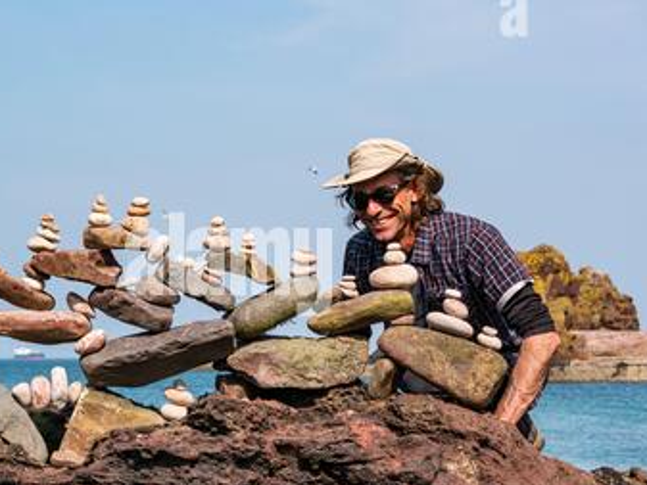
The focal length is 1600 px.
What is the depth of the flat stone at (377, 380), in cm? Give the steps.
Endpoints: (380, 355), (380, 399)
Real span: about 23.3 cm
Apparent span = 399 - 355 = 44 px
Distance = focal length * real span / apparent span = 1600 * 23.3 / 44 = 847.3 cm
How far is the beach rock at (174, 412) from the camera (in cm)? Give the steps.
Endpoints: (160, 408), (186, 415)
Real span: about 14.9 cm
Apparent span = sqrt((186 - 160)^2 + (415 - 408)^2) = 27 px
Distance = focal length * real span / apparent span = 1600 * 14.9 / 27 = 883.0 cm
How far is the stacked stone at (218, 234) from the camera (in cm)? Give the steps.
Endpoints: (216, 215), (216, 252)
Real span: about 20.3 cm
Apparent span = 252 - 215 = 37 px
Distance = focal length * real span / apparent span = 1600 * 20.3 / 37 = 877.8 cm
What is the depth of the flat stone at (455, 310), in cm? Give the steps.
Endpoints: (442, 303), (468, 313)
Real span: about 15.4 cm
Apparent span = sqrt((468 - 442)^2 + (313 - 303)^2) = 28 px
Distance = focal length * real span / apparent span = 1600 * 15.4 / 28 = 880.0 cm
